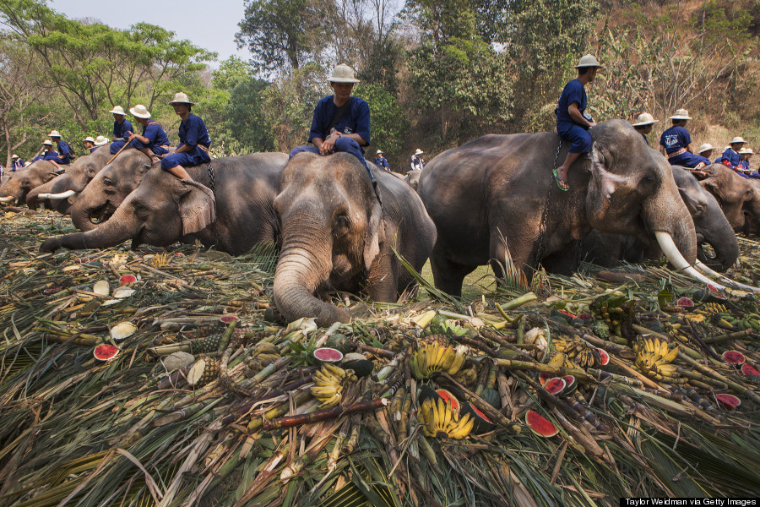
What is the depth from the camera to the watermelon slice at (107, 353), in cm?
222.9
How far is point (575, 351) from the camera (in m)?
2.021
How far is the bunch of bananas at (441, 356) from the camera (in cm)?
185.4
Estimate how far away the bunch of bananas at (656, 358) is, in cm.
208.2
